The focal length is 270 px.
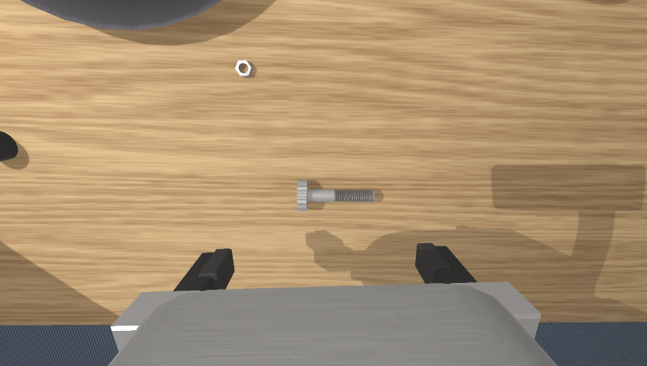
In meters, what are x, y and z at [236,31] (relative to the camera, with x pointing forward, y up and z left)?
(0.179, 0.101, 0.058)

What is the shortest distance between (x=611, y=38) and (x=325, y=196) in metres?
0.23

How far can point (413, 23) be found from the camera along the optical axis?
0.18 metres

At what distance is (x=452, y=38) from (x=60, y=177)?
0.31 metres

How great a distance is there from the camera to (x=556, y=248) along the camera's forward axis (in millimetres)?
242

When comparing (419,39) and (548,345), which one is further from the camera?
(548,345)

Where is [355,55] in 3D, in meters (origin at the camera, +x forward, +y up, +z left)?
(0.186, 0.089, -0.023)

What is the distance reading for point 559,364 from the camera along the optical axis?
4.231 feet

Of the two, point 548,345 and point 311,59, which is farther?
point 548,345

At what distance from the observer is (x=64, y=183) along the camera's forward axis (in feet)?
0.68

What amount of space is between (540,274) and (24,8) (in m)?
0.45

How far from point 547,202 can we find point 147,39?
1.087 ft

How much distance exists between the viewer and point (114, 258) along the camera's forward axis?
23.0 centimetres

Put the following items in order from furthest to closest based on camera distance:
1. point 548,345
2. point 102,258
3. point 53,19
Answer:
point 548,345 > point 102,258 > point 53,19

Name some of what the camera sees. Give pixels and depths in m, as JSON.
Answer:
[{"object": "bolt", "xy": [329, 195], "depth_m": 0.201}, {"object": "nut", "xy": [239, 66], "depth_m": 0.182}]

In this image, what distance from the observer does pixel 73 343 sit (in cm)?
114.8

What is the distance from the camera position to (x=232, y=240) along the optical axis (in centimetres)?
22.8

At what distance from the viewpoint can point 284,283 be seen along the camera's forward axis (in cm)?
24.4
